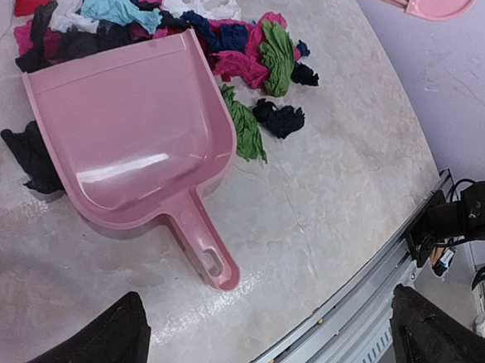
If the pink dustpan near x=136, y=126 were pushed to the right in the image, would it end up nearer the photo's centre?
Answer:
yes
Scanning sideways across the image, starting from which edge, right or left, would the pink dustpan turn up later?
Answer:
right
